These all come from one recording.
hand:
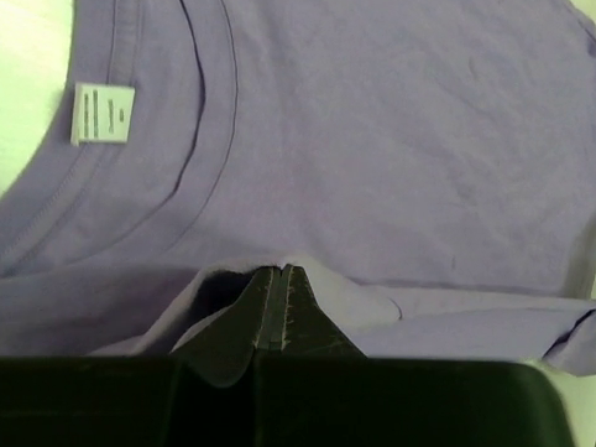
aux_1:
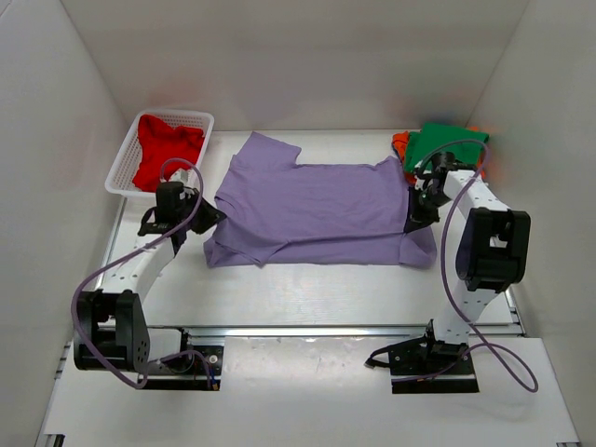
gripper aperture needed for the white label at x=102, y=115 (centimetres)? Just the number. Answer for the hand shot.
2.4

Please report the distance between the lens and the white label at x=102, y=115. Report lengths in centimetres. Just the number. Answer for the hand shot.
21.6

